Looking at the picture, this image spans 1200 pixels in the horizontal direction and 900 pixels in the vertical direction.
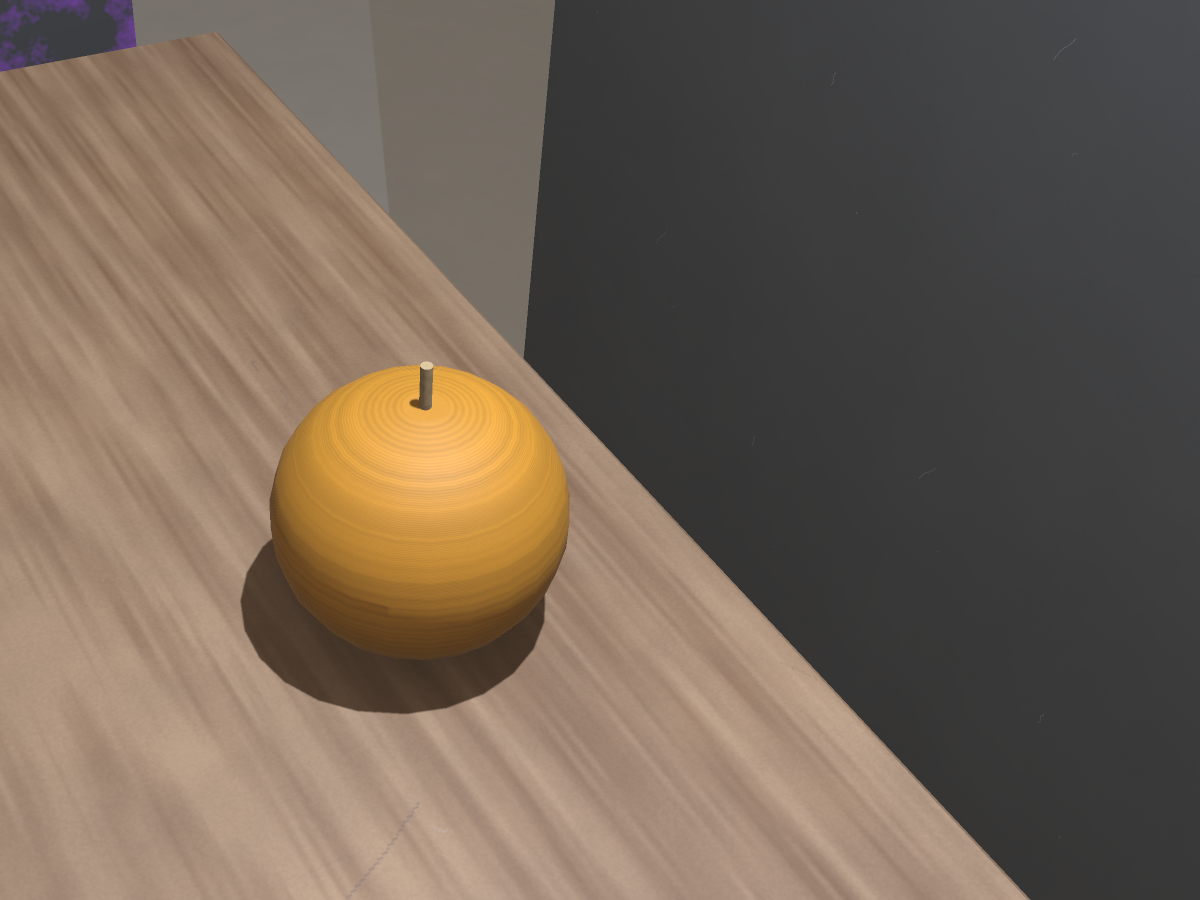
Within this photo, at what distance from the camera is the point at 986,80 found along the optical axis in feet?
1.446

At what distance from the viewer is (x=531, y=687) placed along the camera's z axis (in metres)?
0.327

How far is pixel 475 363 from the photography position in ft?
1.336

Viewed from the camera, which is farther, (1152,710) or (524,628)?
(1152,710)

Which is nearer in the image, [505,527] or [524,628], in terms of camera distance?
[505,527]

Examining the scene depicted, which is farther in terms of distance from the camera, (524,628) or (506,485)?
(524,628)

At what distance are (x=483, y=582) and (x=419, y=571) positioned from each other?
0.013 m

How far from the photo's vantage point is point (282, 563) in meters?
0.311

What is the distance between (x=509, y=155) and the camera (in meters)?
2.045

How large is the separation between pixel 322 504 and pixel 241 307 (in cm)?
13.5

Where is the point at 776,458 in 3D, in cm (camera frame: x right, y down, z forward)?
(6.6, 0.3, 58.5)

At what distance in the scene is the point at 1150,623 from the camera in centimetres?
45.1

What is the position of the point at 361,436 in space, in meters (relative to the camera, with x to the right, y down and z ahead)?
(-0.046, -0.003, 0.299)

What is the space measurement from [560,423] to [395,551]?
0.350 feet

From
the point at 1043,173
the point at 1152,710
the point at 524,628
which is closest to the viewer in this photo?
the point at 524,628

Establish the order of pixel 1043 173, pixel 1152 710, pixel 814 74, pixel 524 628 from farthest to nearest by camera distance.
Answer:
pixel 814 74 → pixel 1152 710 → pixel 1043 173 → pixel 524 628

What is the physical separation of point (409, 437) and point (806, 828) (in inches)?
4.31

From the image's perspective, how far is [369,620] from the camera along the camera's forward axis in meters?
0.301

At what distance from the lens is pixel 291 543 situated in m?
0.303

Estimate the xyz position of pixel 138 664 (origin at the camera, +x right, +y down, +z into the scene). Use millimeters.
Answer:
(-95, 44, 321)

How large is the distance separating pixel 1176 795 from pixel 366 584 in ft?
0.932

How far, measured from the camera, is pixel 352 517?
0.294 m

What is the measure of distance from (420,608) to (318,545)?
2.3cm
